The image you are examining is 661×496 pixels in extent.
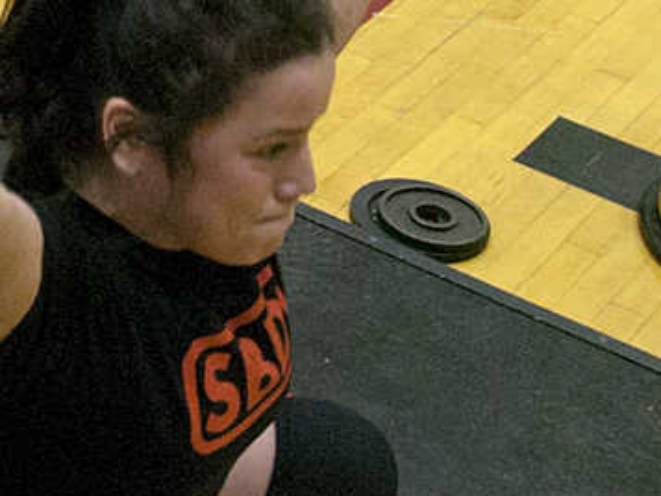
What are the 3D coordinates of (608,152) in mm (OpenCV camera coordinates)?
(491, -171, 3320)

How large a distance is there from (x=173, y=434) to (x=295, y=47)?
348 millimetres

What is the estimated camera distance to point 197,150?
4.77 feet

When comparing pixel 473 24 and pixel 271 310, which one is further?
pixel 473 24

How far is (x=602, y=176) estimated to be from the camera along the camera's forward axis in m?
3.26

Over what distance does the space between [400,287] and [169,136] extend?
1421mm

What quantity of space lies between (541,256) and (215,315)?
60.1 inches

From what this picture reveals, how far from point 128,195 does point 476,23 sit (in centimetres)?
220

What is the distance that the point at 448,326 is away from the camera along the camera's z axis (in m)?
2.78

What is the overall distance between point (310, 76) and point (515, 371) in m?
1.31

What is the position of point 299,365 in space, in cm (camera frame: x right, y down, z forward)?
(-5, 17, 265)

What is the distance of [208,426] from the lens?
1.58m

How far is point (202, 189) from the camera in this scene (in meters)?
1.47

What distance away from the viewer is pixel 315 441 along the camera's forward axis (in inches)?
74.6

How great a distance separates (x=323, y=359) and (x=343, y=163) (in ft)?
1.88

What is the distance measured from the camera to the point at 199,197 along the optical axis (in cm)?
148

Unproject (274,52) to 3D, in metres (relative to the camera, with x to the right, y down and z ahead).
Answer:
(-0.04, -0.15, 1.44)

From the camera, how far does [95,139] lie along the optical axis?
4.95ft

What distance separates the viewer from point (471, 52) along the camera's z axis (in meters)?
3.53
